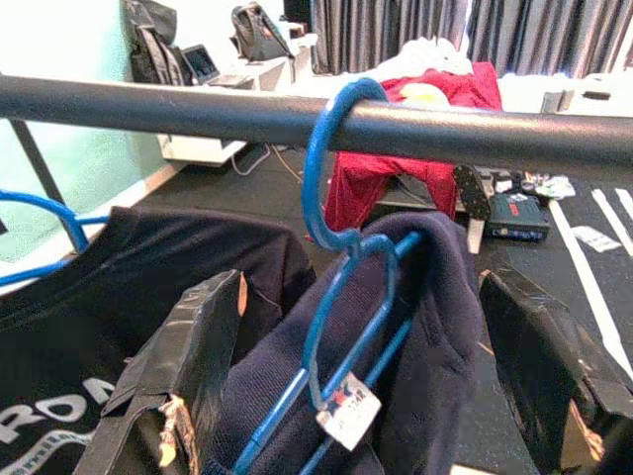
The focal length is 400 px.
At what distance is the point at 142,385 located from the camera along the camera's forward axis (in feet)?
0.221

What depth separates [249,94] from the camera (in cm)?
13.3

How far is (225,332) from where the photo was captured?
0.090 meters

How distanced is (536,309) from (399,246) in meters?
0.115

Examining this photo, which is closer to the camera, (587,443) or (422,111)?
(587,443)

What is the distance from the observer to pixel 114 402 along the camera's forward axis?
6.7 cm

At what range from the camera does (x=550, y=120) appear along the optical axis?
0.117 metres

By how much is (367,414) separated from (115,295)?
18.3 centimetres

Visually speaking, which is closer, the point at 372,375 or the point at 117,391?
the point at 117,391

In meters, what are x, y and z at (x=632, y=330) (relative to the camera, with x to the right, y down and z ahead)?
(0.830, 0.254, 1.050)

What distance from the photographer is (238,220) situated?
0.284 metres

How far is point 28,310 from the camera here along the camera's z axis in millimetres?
252

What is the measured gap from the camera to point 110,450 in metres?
0.060

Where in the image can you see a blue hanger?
(313, 183)

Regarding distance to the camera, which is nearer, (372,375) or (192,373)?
(192,373)

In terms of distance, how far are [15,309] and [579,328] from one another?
29.6 cm

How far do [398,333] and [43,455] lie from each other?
0.297m

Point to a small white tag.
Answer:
(347, 410)

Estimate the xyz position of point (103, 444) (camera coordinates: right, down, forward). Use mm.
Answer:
(-33, 33, 62)
